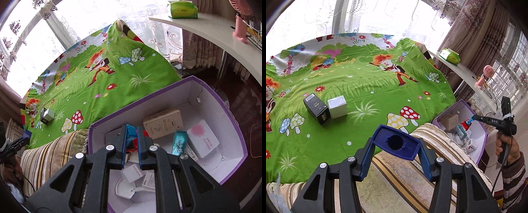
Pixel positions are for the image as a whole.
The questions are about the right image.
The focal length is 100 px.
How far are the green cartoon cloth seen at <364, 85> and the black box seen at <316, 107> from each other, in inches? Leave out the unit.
7.1
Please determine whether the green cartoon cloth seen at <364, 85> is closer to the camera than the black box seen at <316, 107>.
No.
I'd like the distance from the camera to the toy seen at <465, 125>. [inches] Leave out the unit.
11.7
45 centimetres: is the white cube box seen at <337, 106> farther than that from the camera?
No.
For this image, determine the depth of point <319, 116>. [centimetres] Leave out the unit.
18.1
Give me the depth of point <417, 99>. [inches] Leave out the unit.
13.8
